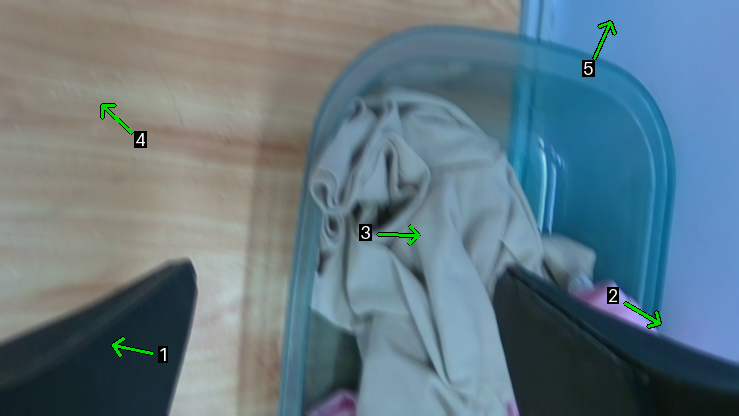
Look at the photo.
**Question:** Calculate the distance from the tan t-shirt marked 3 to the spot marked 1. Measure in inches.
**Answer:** Roughly 8.9 in in a straight line.

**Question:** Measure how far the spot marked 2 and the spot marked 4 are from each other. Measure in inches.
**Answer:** It comes to 14.8 in.

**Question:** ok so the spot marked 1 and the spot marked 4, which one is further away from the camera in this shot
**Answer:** The spot marked 4 is the more distant one.

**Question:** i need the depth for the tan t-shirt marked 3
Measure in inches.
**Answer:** The camera is 12.1 in from the tan t-shirt marked 3.

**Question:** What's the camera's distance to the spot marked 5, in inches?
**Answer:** Maybe 16.0 in.

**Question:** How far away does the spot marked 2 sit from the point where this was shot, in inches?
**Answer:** I'd estimate 14.4 in.

